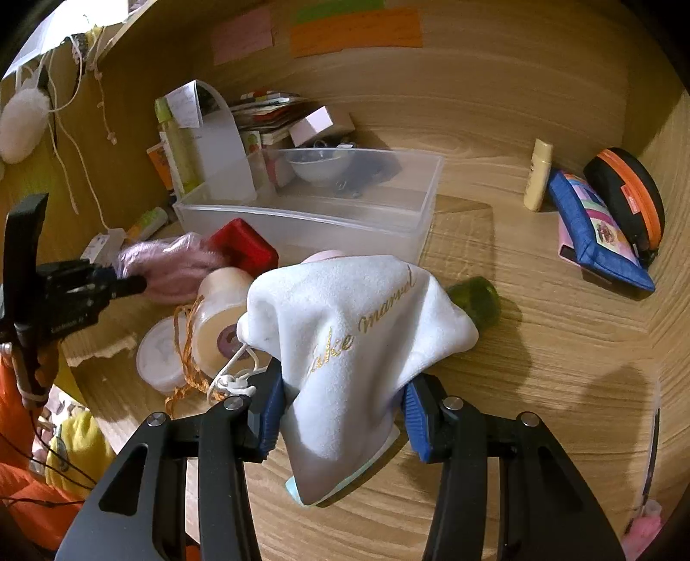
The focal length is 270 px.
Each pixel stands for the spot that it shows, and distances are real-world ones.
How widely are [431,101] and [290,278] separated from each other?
357mm

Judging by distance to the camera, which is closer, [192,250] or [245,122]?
[192,250]

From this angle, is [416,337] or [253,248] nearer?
[416,337]

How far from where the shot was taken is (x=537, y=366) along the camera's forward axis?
15.1 centimetres

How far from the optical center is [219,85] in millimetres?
373

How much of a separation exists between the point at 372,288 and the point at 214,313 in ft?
0.312

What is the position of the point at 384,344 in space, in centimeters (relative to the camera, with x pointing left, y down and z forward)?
(-1.6, 2.1, 9.6)

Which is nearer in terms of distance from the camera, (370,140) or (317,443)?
(317,443)

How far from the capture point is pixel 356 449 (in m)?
0.088

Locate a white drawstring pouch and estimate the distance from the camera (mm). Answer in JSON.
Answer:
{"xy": [358, 319], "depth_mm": 91}

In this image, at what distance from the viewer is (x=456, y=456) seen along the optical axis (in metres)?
0.052

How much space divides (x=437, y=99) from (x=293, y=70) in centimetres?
23.6

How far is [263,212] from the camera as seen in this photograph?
198 millimetres

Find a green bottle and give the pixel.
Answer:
[474,297]

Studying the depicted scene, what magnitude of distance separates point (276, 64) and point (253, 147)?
0.171m

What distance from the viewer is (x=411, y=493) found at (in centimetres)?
11.2

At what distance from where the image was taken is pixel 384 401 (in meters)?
0.096

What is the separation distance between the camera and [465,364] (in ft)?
0.544

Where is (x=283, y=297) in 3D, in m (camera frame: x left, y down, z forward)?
(0.021, 0.004, 0.094)

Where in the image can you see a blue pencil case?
[600,233]
